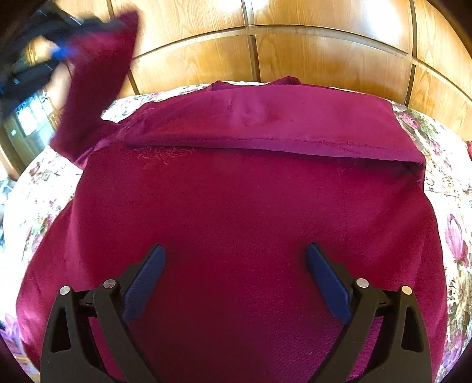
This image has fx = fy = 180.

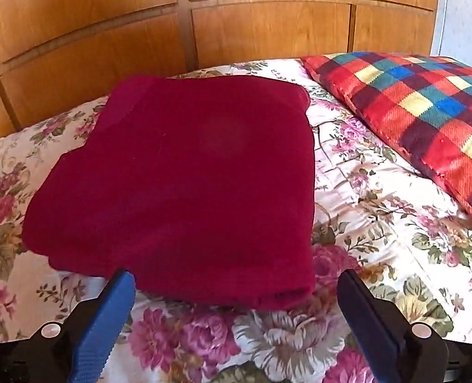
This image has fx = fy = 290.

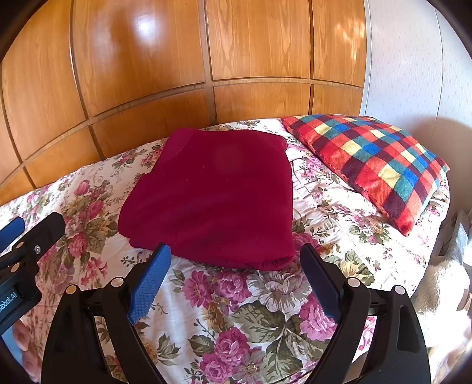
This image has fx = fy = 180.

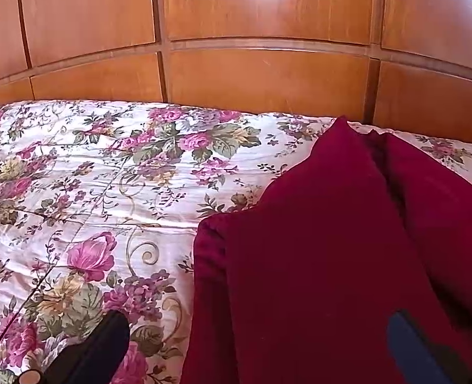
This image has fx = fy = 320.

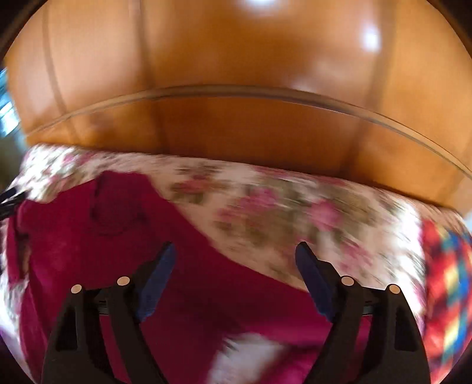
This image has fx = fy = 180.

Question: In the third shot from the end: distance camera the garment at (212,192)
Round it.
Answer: ~8 in.

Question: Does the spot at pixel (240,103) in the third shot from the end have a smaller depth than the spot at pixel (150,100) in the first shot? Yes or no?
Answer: No.

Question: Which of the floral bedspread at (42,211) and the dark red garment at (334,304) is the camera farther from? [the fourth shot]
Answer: The floral bedspread.

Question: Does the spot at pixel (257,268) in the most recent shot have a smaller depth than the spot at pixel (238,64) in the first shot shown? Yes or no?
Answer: Yes.

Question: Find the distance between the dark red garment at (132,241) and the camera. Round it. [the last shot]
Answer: ~8 in.

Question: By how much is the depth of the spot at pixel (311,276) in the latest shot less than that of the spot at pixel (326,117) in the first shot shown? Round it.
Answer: 3 in.

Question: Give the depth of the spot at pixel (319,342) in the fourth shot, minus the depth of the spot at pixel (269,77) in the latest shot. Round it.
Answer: -3 in.

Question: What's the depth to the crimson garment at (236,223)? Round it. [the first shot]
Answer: ~5 in.

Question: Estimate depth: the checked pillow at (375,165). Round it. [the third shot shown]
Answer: ~10 in.

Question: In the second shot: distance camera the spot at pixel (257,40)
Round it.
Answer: ~21 in.

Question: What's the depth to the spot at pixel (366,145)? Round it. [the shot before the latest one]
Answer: ~15 in.

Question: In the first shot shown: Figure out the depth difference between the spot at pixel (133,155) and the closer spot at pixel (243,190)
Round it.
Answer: ~2 in.

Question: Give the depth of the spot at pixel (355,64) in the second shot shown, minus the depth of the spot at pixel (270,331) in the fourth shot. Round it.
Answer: 9 in.

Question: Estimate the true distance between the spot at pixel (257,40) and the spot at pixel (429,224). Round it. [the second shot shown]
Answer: ~19 in.

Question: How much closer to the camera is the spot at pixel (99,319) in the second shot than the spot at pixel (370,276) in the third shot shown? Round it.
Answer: 4 in.

